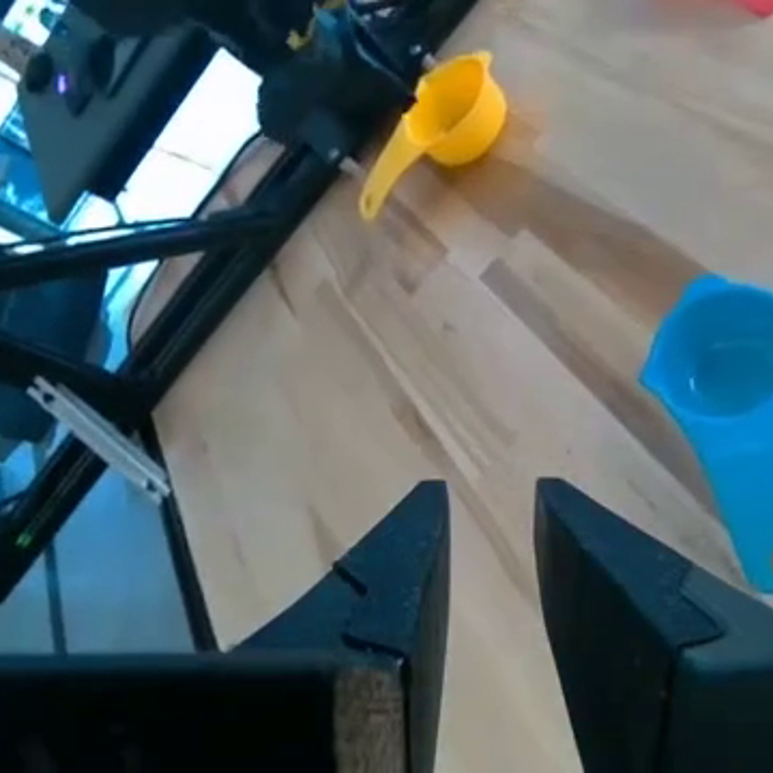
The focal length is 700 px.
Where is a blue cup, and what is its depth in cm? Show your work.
Pixel: (722, 374)
Endpoints: (716, 277), (739, 561)
Span in pixels = √((739 - 716)² + (561 - 277)²) = 285 px
Physical span ≈ 12.7 cm
Distance = focal length · physical span / span in pixels = 700 · 12.7 / 285 = 31.2 cm
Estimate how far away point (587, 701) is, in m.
0.082
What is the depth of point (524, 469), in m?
0.392
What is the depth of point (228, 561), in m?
0.528
